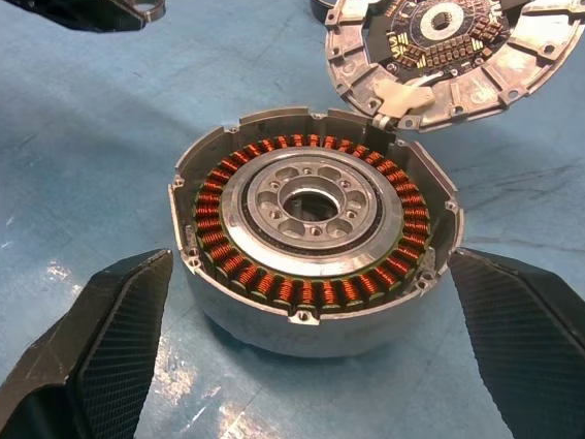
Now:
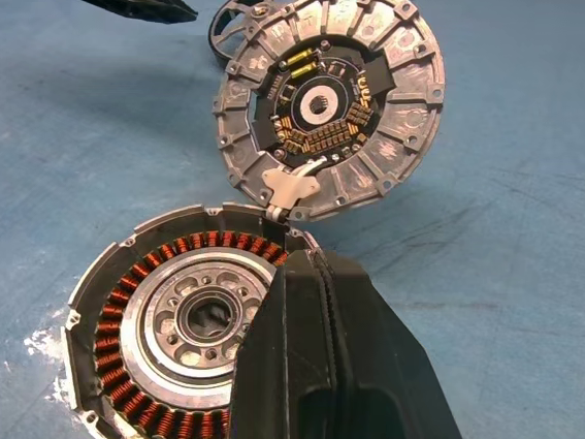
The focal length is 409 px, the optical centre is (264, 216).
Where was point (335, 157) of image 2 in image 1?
[454, 72]
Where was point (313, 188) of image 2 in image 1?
[427, 97]
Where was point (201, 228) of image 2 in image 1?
[302, 131]
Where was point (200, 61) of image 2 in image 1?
[295, 10]
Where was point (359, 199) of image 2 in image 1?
[478, 111]
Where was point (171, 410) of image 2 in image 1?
[271, 274]
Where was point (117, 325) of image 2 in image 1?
[217, 198]
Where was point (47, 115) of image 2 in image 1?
[144, 39]
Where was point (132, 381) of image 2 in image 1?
[232, 245]
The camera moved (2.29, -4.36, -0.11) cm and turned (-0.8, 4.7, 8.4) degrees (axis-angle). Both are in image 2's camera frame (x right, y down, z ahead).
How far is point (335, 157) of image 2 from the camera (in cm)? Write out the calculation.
Match in image 1: (454, 72)
Lens distortion: small
Corrected for the turn = (454, 72) rotated by (0.8, -4.7, -8.4) degrees = (393, 47)
Shift in y = 47 - 157 = -110 px
Pixels from centre = 47 - 216 = -169 px
Depth = (focal length * move down - pixels from centre * move ahead) / shift = (409 * (-4.36) - (-169) * (-0.11)) / (-110) = (-1783.24 - 18.59) / (-110) = -1801.83 / (-110) = 16.4 cm
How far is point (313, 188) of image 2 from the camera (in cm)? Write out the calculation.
Match in image 1: (427, 97)
Lens distortion: small
Corrected for the turn = (427, 97) rotated by (0.8, -4.7, -8.4) degrees = (371, 74)
Shift in y = 74 - 188 = -114 px
Pixels from centre = 74 - 216 = -142 px
Depth = (focal length * move down - pixels from centre * move ahead) / shift = (409 * (-4.36) - (-142) * (-0.11)) / (-114) = (-1783.24 - 15.62) / (-114) = -1798.86 / (-114) = 15.8 cm
